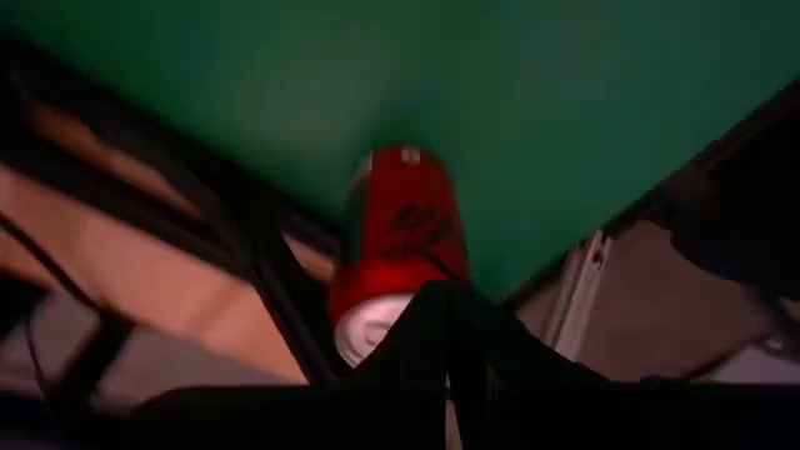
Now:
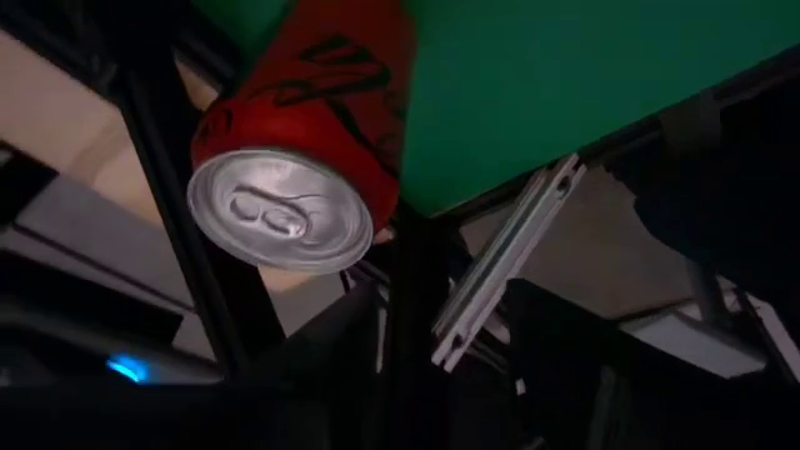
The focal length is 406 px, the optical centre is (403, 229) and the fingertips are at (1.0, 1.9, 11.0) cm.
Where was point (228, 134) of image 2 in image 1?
[357, 291]
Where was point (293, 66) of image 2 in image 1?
[391, 236]
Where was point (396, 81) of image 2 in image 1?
[455, 222]
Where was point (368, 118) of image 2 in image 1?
[444, 257]
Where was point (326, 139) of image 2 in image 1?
[422, 279]
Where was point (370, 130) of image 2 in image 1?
[453, 267]
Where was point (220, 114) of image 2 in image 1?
[349, 278]
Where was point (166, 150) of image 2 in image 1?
[291, 305]
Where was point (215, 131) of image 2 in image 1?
[347, 291]
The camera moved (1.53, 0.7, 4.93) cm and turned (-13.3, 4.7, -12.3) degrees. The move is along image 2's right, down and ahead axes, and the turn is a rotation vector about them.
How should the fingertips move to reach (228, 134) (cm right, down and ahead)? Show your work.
Same point in image 1: (357, 291)
Lens distortion: small
Corrected for the turn = (357, 291) rotated by (13.3, -4.7, 12.3) degrees = (321, 182)
Disparity in x = 321 − 228 = 93 px
Pixels from centre = 321 − 403 = -82 px
Depth = (focal length × move right − pixels from centre × move ahead) ÷ disparity = (406 × 1.53 − (-82) × 4.93) ÷ 93 = (621.18 − (-404.26)) ÷ 93 = 1025.44 ÷ 93 = 11.0 cm
Right of the camera = (x − centre x) × depth ÷ focal length = (228 − 403) × 11.0 ÷ 406 = -4.7 cm
Down from the camera = (y − centre y) × depth ÷ focal length = (134 − 229) × 11.0 ÷ 406 = -2.6 cm
From the fingertips = (right, down, depth) − fingertips = (-4.7, -2.6, 11.0) − (1.0, 1.9, 11.0) = (-5.7, -4.5, 0.0) cm
Between the fingers? no
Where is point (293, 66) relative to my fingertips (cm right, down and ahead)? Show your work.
Same point in image 1: (391, 236)
Lens distortion: small
Corrected for the turn = (391, 236) rotated by (13.3, -4.7, 12.3) degrees = (366, 134)
Disparity in x = 366 − 293 = 73 px
Pixels from centre = 366 − 403 = -37 px
Depth = (focal length × move right − pixels from centre × move ahead) ÷ disparity = (406 × 1.53 − (-37) × 4.93) ÷ 73 = (621.18 − (-182.41)) ÷ 73 = 803.59 ÷ 73 = 11.0 cm
Right of the camera = (x − centre x) × depth ÷ focal length = (293 − 403) × 11.0 ÷ 406 = -3.0 cm
Down from the camera = (y − centre y) × depth ÷ focal length = (66 − 229) × 11.0 ÷ 406 = -4.4 cm
From the fingertips = (right, down, depth) − fingertips = (-3.0, -4.4, 11.0) − (1.0, 1.9, 11.0) = (-4.0, -6.3, 0.0) cm
Between the fingers? no
